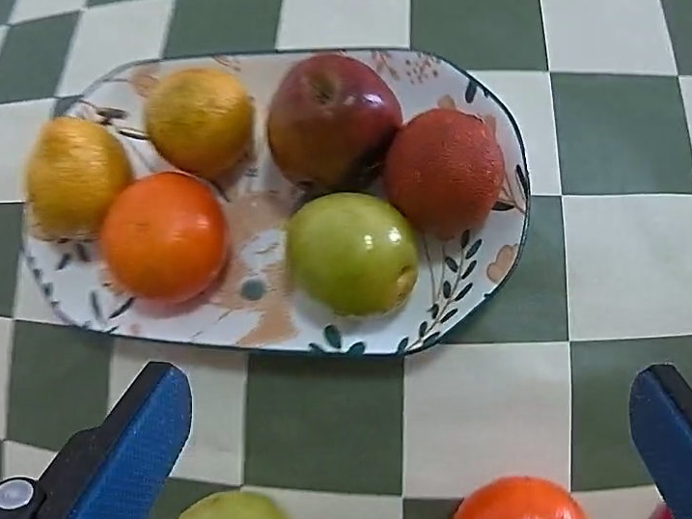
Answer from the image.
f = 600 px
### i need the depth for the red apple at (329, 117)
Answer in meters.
0.255 meters.

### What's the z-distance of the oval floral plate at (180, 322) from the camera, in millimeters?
272 millimeters.

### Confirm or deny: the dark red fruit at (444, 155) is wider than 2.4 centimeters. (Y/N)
Y.

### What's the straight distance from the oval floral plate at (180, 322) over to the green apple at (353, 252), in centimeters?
10.2 centimeters.

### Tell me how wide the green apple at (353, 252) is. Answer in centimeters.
5.7 centimeters.

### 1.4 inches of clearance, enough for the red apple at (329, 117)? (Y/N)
N.

